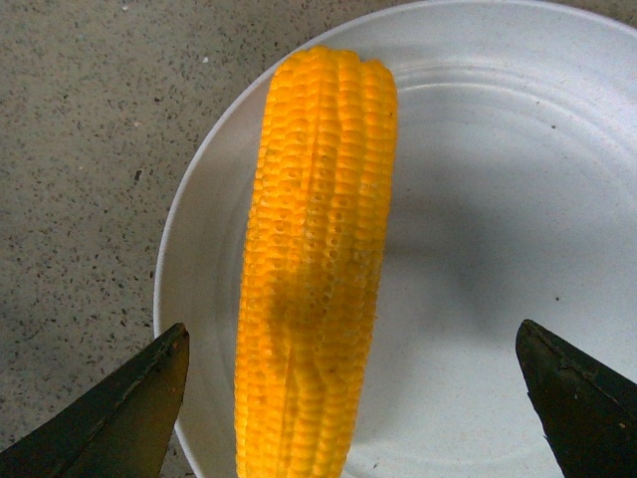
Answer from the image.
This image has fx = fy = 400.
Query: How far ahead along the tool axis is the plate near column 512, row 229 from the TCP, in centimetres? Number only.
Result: 6.2
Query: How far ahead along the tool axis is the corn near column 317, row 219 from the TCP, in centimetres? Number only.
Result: 3.3
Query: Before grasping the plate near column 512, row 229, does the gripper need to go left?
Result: No
